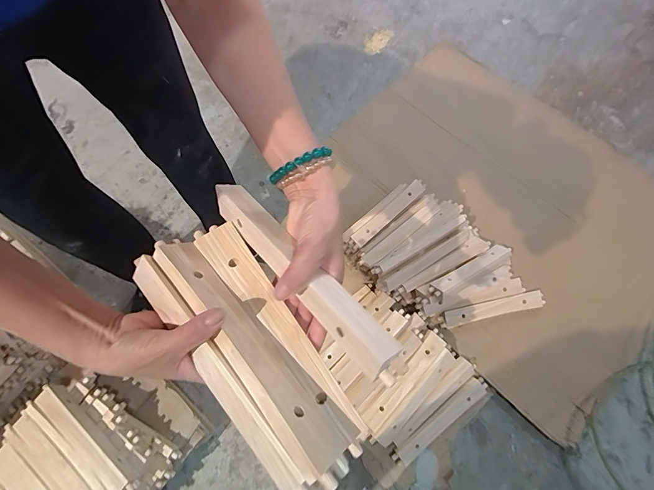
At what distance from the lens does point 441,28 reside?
1.226m

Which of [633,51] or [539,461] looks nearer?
[539,461]

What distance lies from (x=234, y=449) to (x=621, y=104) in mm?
1487

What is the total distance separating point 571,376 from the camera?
0.830 m

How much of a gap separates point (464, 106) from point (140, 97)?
94.5 centimetres

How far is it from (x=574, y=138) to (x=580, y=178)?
138mm

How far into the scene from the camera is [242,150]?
43.98 inches

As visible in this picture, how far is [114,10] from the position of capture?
1.380 ft

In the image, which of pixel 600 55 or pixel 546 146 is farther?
pixel 600 55

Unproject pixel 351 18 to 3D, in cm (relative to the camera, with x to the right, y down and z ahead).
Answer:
(8.8, -81.3, 126.6)

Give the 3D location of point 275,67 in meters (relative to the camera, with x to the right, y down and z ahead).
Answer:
(-0.047, -0.161, 0.319)

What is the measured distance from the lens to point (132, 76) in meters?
0.463

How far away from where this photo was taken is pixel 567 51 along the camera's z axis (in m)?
1.192

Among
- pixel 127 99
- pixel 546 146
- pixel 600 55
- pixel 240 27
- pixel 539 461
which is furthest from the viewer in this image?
pixel 600 55

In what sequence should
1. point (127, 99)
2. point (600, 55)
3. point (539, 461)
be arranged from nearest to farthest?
point (127, 99), point (539, 461), point (600, 55)

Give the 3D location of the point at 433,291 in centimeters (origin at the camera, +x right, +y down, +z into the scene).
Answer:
(23.6, 10.3, 78.0)

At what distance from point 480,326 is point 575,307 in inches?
9.60

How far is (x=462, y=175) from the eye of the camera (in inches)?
40.45

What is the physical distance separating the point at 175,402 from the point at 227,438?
157 millimetres

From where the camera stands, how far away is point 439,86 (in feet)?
3.727

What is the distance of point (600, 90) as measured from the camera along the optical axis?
1.130m

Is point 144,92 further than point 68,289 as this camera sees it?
Yes

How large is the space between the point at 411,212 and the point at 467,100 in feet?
1.501
